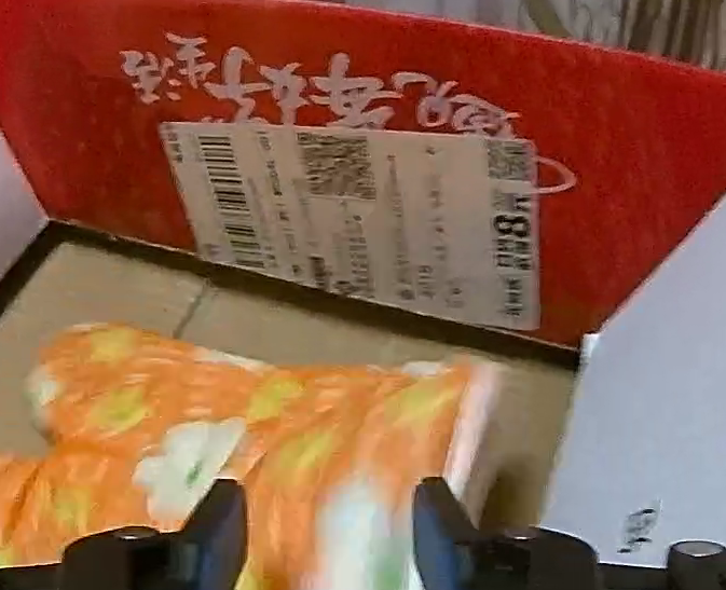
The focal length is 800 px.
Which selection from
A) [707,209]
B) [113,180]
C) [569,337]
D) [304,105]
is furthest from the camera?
[113,180]

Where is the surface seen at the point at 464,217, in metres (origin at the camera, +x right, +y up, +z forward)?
(0.031, 0.024, 0.248)

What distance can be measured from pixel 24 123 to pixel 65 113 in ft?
0.082

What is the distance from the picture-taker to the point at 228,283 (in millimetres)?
311

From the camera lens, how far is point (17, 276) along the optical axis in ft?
1.054

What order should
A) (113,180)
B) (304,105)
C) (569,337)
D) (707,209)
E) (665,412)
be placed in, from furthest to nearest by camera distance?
(113,180) → (569,337) → (304,105) → (707,209) → (665,412)

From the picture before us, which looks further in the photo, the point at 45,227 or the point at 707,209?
the point at 45,227

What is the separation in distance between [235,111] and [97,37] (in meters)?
0.055

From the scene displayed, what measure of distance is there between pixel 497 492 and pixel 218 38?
164mm

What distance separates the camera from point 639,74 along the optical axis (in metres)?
0.196

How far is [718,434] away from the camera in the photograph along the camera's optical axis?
0.155 m

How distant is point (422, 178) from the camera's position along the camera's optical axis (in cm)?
24.4

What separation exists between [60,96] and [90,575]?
0.232m

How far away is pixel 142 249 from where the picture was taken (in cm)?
32.6

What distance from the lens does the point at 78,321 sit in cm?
30.4

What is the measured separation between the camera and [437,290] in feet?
0.893

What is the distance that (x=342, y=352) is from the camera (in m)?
0.287

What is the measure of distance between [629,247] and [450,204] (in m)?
0.057

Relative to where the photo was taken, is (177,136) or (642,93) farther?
(177,136)

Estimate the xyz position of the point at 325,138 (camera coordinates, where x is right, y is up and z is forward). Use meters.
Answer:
(-0.012, 0.049, 0.247)

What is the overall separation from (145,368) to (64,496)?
2.08 inches

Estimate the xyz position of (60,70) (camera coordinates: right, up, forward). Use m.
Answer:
(-0.107, 0.081, 0.266)

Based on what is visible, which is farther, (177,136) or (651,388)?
(177,136)
